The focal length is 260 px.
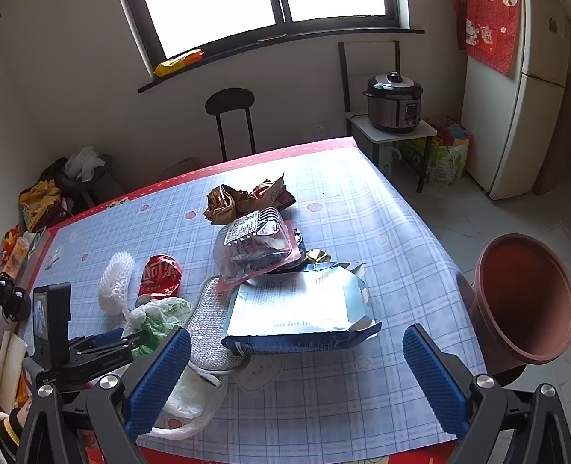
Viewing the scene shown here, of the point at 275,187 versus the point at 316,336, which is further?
the point at 275,187

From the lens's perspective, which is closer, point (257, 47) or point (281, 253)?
point (281, 253)

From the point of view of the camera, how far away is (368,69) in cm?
124.9

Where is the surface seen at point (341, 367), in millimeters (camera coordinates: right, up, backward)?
(71, -170, -296)

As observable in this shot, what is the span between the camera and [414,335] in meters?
0.10

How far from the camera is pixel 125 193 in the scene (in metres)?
1.41

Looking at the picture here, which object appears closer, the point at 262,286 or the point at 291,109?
the point at 262,286

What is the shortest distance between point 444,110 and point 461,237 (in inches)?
37.26

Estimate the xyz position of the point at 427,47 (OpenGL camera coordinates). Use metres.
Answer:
(0.838, 1.144, -1.129)

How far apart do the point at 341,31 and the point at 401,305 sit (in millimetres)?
1391

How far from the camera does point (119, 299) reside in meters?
0.41

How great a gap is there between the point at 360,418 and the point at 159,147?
155.2 centimetres

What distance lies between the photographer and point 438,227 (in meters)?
1.28

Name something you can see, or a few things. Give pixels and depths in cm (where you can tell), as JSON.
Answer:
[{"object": "red-brown bucket", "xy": [522, 301]}, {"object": "blue packet", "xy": [300, 309], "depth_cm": 29.6}, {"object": "bag", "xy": [159, 314], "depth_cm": 32.6}]

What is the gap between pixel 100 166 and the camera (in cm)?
111.1

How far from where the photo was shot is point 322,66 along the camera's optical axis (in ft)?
3.99

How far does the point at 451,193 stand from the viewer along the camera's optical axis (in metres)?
1.43

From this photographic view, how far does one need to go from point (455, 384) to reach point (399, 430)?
0.25 meters
